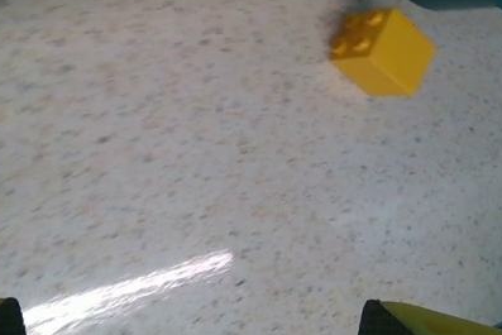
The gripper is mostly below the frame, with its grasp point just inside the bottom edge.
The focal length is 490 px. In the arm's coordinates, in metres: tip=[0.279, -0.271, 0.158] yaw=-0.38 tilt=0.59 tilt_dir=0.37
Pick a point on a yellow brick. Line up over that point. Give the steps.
Yellow brick: pixel (383, 52)
Going straight down, the gripper lands at: (53, 196)
Gap right in the image ≈ 0.162 m
Gap up in the image ≈ 0.068 m
Image right, in the arm's axes = (cos(yaw), sin(yaw)) = (cos(-0.38), sin(-0.38)) = (0.929, -0.371)
Image up, in the arm's axes = (-sin(yaw), cos(yaw)) = (0.371, 0.929)
Move = gap right · image right + gap up · image up = 0.162 · (0.929, -0.371) + 0.068 · (0.371, 0.929) = (0.176, 0.003) m
Target = tip + move = (0.279, -0.271) + (0.176, 0.003) = (0.455, -0.268) m
Length of the move = √(0.176² + 0.003²) = 0.176 m
Lined up to begin with (within 0.02 m)? 0.176 ≥ 0.02, so no
